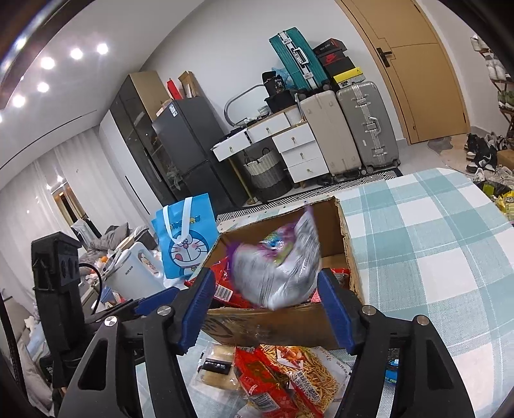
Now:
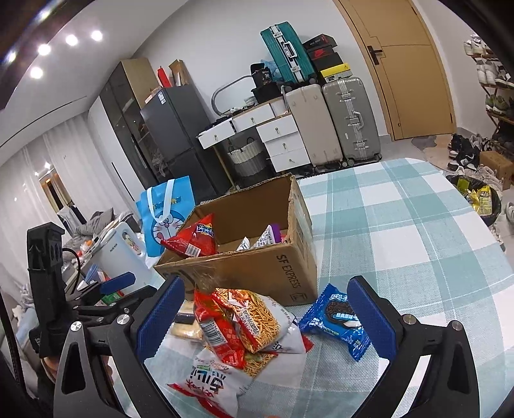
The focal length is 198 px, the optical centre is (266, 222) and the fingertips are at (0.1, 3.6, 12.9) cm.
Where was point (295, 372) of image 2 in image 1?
out of view
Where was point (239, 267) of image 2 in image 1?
[286, 318]
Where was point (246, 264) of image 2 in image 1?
[295, 315]
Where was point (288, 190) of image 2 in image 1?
[338, 220]
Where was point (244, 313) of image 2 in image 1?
[299, 376]
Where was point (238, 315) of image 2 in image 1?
[292, 379]
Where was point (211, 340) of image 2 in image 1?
[261, 408]
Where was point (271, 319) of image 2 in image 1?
[330, 379]
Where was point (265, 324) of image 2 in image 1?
[325, 387]
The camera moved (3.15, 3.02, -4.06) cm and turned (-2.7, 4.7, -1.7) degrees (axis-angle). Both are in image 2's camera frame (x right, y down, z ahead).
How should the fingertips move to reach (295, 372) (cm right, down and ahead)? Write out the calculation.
Same point in image 1: out of view, so can't triangulate
Estimated depth ≈ 15.5 cm
Right of the camera ≈ 2.9 cm
Down from the camera ≈ 15.1 cm
Offset = (right, down, depth) - fingertips = (2.9, 15.1, 15.5) - (0.1, 3.6, 12.9) = (2.8, 11.5, 2.6) cm
Would closing now pinch that exact spot? no
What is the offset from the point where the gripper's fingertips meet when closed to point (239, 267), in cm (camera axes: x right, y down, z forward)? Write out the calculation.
Same point in image 1: (286, 318)
Lens distortion: too large to triangulate
Estimated depth ≈ 19.6 cm
Right of the camera = (x - centre x) * depth / focal length = (239 - 266) * 19.6 / 198 = -2.7 cm
Down from the camera = (y - centre y) * depth / focal length = (267 - 222) * 19.6 / 198 = 4.5 cm
Offset = (right, down, depth) - fingertips = (-2.7, 4.5, 19.6) - (0.1, 3.6, 12.9) = (-2.8, 0.9, 6.7) cm
Would closing now pinch that exact spot? no
